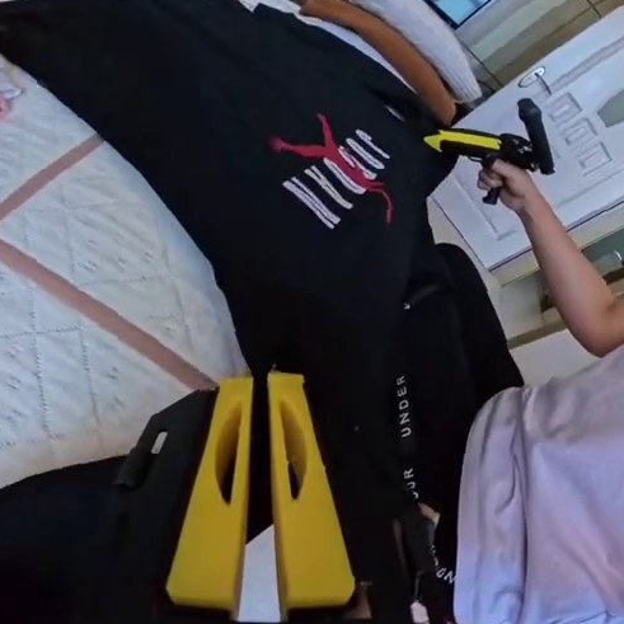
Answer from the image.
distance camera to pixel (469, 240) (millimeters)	2261
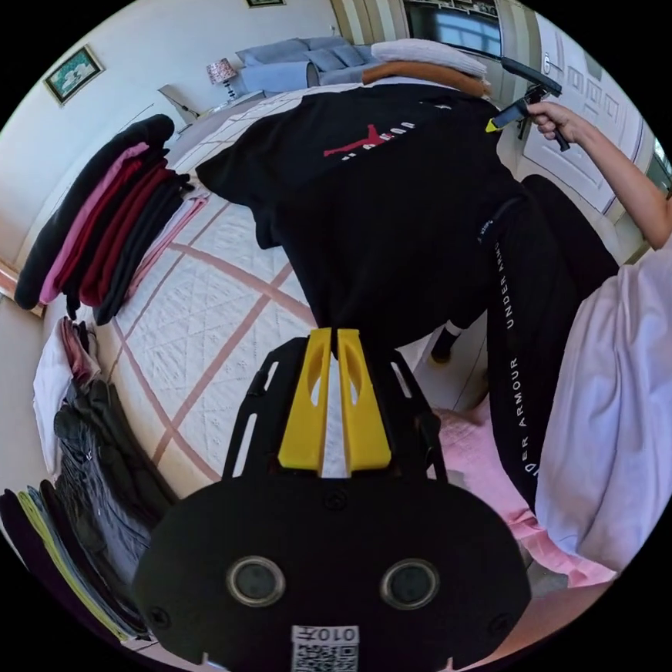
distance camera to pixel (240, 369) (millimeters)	178
